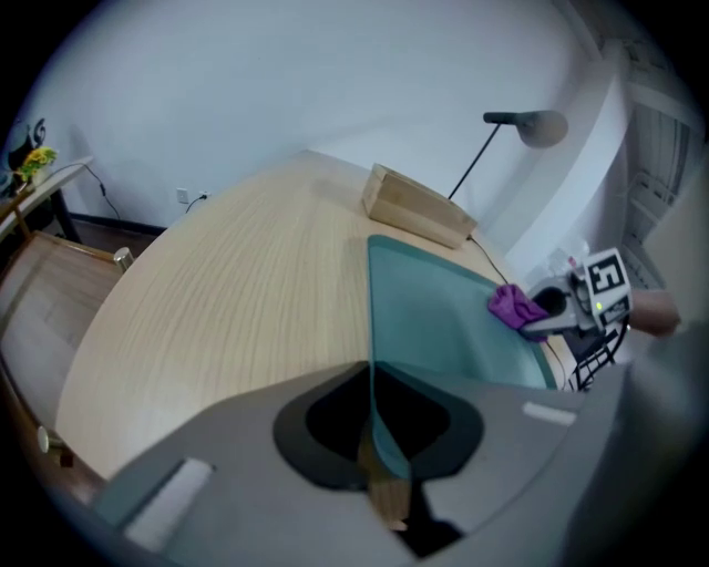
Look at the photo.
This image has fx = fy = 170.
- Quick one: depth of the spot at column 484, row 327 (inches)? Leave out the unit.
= 7.2
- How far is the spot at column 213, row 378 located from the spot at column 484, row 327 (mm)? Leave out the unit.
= 271
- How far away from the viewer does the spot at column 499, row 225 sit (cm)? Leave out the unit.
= 90.0
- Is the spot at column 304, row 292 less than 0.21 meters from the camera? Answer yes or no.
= Yes
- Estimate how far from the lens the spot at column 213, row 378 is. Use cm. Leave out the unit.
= 6.4
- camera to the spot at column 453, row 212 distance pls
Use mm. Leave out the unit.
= 275
